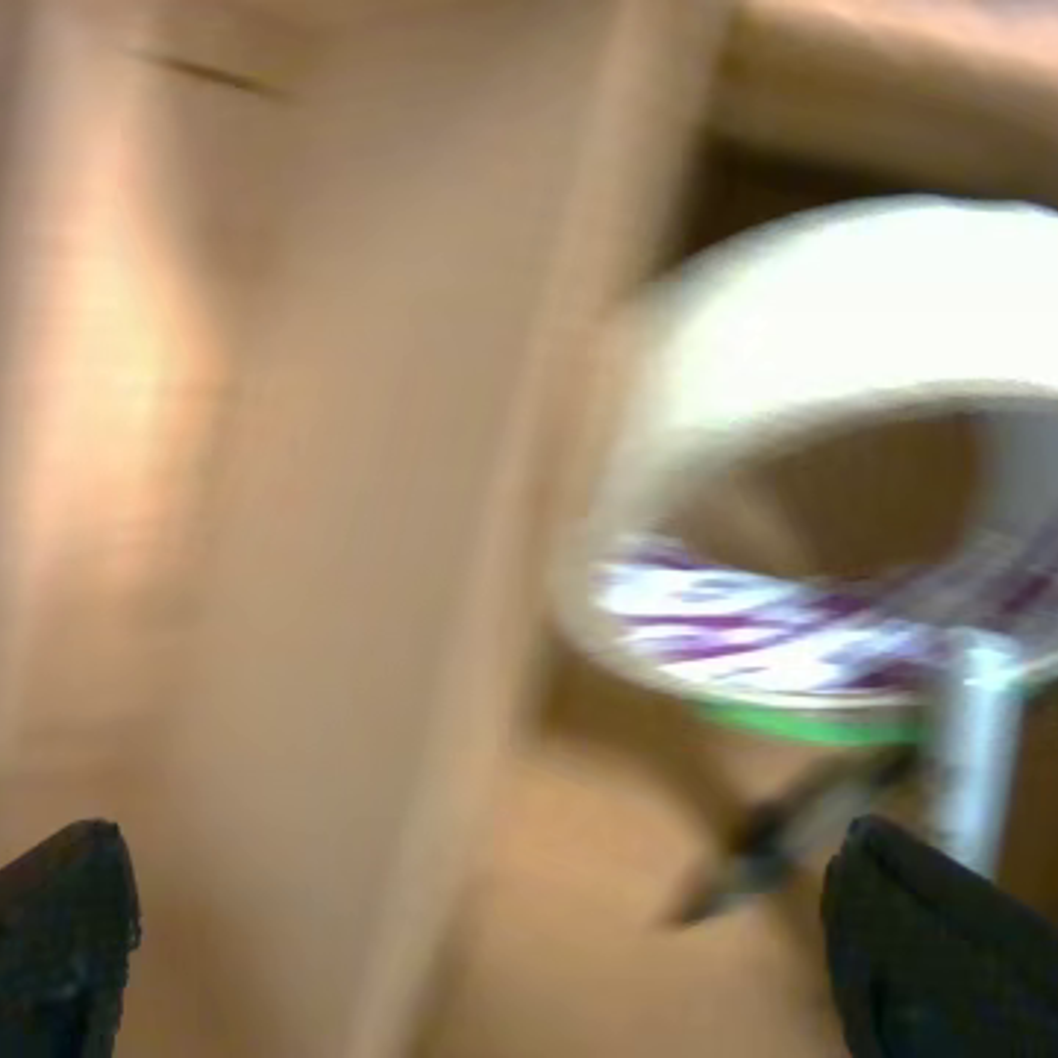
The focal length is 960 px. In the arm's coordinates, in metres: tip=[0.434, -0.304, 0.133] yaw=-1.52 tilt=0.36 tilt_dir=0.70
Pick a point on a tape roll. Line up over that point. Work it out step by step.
Tape roll: at (889, 310)
Where the gripper would land: (621, 580)
Offset right in the picture ≈ 0.039 m
Offset up in the picture ≈ 0.056 m
Picture right, in the arm's axes = (cos(yaw), sin(yaw)) = (cos(-1.52), sin(-1.52)) = (0.051, -0.999)
Picture up, in the arm's axes = (-sin(yaw), cos(yaw)) = (0.999, 0.051)
Move = offset right × picture right + offset up × picture up = 0.039 × (0.051, -0.999) + 0.056 × (0.999, 0.051) = (0.058, -0.036) m
Goal = tip + move = (0.434, -0.304) + (0.058, -0.036) = (0.492, -0.340) m
Distance to move = √(0.058² + (-0.036)²) = 0.068 m
Lined up before moving (within 0.02 m)? 0.068 ≥ 0.02, so no
